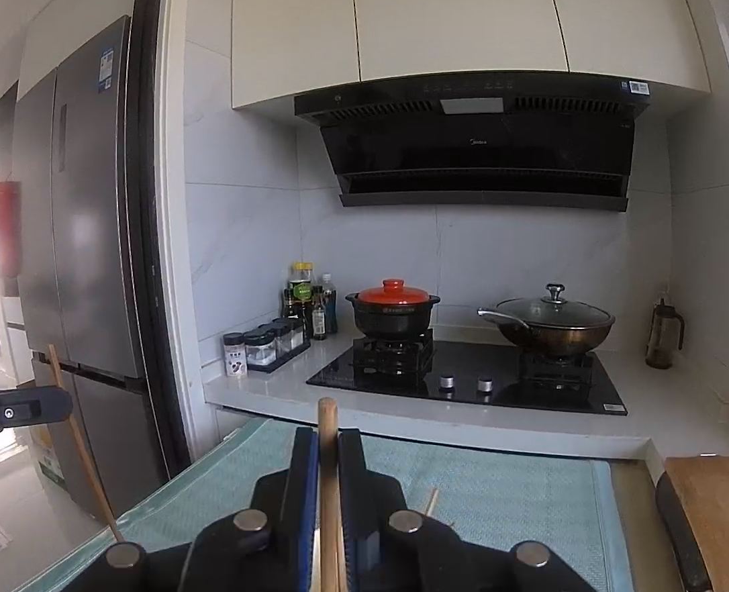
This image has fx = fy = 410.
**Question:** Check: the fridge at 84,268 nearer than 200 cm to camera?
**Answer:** Yes.

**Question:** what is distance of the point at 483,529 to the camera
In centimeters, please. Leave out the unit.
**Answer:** 53.2

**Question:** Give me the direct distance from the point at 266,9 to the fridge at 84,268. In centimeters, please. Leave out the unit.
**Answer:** 92.3

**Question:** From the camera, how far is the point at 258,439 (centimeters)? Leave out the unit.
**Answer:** 80.6

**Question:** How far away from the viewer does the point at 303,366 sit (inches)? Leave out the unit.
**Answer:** 43.0

